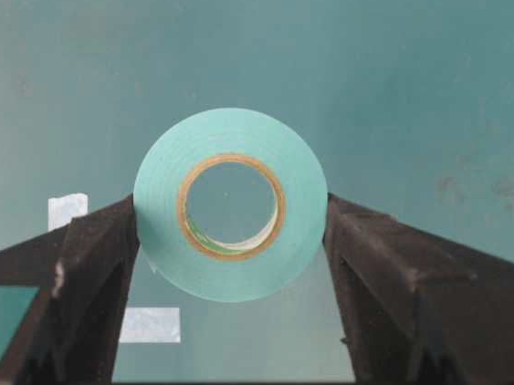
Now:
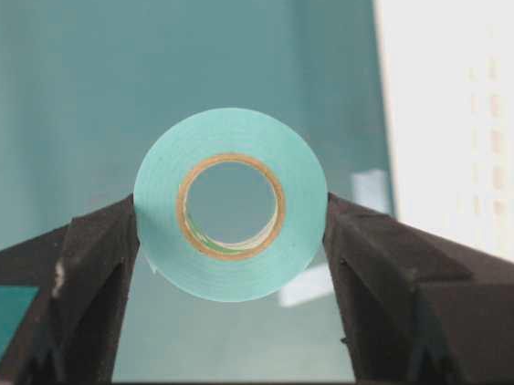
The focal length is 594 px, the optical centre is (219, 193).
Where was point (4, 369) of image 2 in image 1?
on the gripper
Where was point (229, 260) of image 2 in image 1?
moved
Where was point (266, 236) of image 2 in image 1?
moved
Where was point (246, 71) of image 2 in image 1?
out of view
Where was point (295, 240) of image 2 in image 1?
moved
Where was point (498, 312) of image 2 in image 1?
on the gripper
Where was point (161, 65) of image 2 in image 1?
out of view
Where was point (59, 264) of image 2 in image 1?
on the gripper
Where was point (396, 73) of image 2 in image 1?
out of view
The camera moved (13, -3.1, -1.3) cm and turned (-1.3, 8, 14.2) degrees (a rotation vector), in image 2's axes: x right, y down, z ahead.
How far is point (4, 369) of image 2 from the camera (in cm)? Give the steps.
In image 1: it moves with the camera, so can't triangulate
Estimated depth ≈ 7.8 cm
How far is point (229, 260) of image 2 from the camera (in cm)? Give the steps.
In image 1: it moved, so can't triangulate
Estimated depth ≈ 16.3 cm
